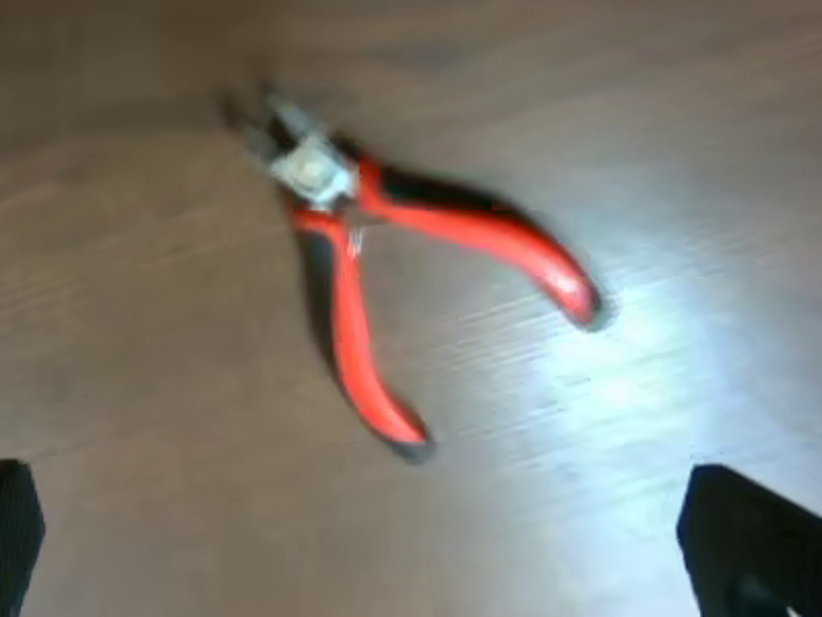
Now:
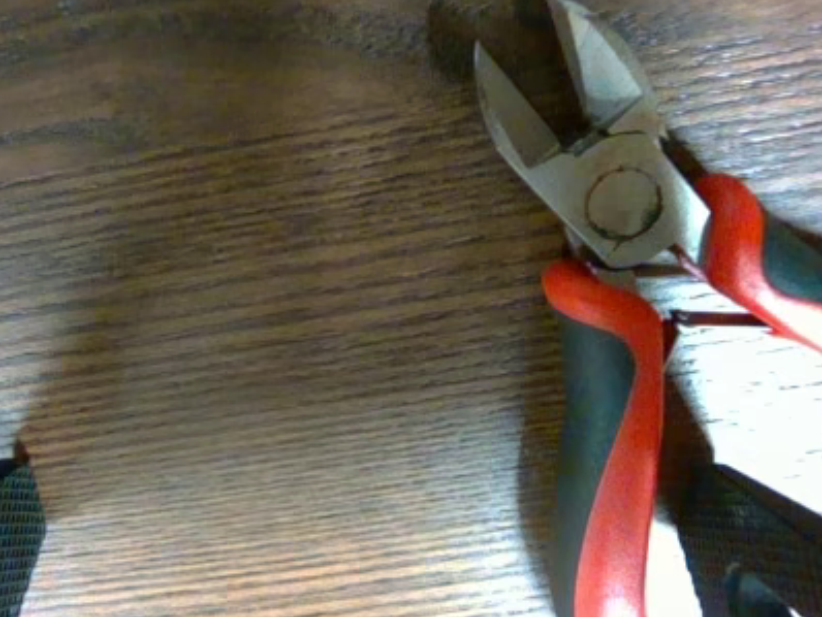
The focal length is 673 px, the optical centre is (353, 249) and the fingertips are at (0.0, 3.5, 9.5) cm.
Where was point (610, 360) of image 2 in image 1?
[326, 245]
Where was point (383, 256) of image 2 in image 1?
[217, 215]
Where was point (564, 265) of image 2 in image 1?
[298, 208]
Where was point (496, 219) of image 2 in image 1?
[263, 194]
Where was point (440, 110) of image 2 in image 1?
[230, 145]
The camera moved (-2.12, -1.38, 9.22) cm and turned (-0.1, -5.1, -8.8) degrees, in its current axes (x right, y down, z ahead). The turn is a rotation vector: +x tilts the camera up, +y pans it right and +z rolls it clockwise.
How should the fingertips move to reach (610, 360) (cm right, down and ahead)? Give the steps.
In image 1: (326, 245)
Lens distortion: small
With the camera's turn undone = (326, 245) rotated by (0.1, 5.1, 8.8) degrees = (387, 244)
Parallax in x = 387 − 610 = -223 px
Pixels from centre = 387 − 353 = 34 px
Depth = (focal length × move right − pixels from centre × move ahead) / parallax = (673 × (-2.12) − 34 × 9.22) / (-223) = (-1426.76 − 313.48) / (-223) = -1740.24 / (-223) = 7.8 cm
Right of the camera = (x − centre x) × depth / focal length = (610 − 353) × 7.8 / 673 = 3.0 cm
Down from the camera = (y − centre y) × depth / focal length = (360 − 249) × 7.8 / 673 = 1.3 cm
Offset = (right, down, depth) − fingertips = (3.0, 1.3, 7.8) − (0.0, 3.5, 9.5) = (3.0, -2.2, -1.7) cm
Is that point where the fingertips would close? no
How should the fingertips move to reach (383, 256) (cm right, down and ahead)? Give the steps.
In image 1: (217, 215)
Lens distortion: small
With the camera's turn undone = (217, 215) rotated by (0.1, 5.1, 8.8) degrees = (285, 199)
Parallax in x = 285 − 383 = -98 px
Pixels from centre = 285 − 353 = -68 px
Depth = (focal length × move right − pixels from centre × move ahead) / parallax = (673 × (-2.12) − (-68) × 9.22) / (-98) = (-1426.76 − (-626.96)) / (-98) = -799.8 / (-98) = 8.2 cm
Right of the camera = (x − centre x) × depth / focal length = (383 − 353) × 8.2 / 673 = 0.4 cm
Down from the camera = (y − centre y) × depth / focal length = (256 − 249) × 8.2 / 673 = 0.1 cm
Offset = (right, down, depth) − fingertips = (0.4, 0.1, 8.2) − (0.0, 3.5, 9.5) = (0.4, -3.4, -1.3) cm
Is that point where the fingertips would close? no
